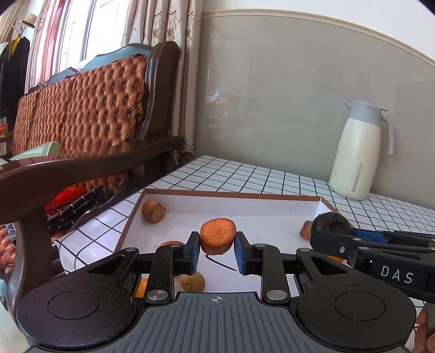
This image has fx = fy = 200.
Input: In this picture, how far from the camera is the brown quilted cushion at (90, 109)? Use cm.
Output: ~60.3 centimetres.
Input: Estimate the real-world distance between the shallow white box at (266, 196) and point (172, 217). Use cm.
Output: ~16.5 centimetres.
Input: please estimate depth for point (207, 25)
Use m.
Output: ~0.562 metres.
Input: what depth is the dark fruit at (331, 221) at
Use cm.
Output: ~16.1 centimetres.
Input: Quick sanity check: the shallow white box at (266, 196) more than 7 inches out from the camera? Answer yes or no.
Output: Yes.
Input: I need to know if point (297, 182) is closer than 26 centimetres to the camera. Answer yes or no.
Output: No.
